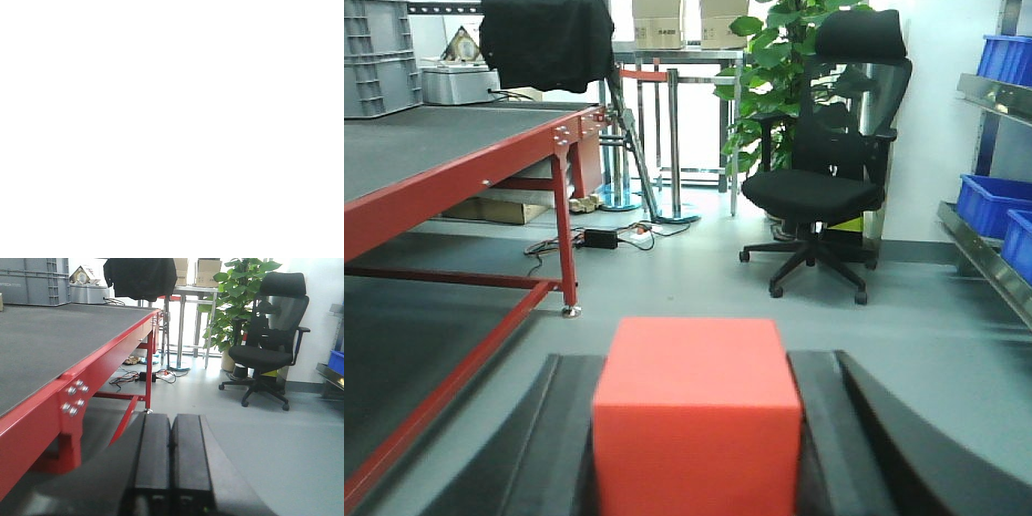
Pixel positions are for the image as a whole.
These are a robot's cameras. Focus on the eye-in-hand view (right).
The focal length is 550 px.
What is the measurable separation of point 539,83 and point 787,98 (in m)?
1.21

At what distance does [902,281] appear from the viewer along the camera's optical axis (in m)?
2.52

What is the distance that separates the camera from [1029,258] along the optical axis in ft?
5.70

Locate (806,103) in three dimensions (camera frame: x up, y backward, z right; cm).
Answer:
(71.9, -253.0, 54.6)

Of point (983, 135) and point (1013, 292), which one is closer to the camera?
point (1013, 292)

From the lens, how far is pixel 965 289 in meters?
2.44

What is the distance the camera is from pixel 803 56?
233.6 cm

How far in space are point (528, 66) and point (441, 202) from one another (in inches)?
53.89

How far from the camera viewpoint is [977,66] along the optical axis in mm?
2398

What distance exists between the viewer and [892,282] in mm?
2515

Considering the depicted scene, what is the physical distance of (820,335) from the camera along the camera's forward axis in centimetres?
209.5

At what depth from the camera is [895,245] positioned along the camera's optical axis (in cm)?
276.1

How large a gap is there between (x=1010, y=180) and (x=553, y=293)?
6.424 feet

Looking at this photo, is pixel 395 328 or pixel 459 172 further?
pixel 395 328

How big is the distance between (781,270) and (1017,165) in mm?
1141

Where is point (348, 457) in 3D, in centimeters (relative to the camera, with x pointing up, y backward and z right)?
(-51.7, -144.7, -87.8)

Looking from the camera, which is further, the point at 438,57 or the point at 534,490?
the point at 438,57
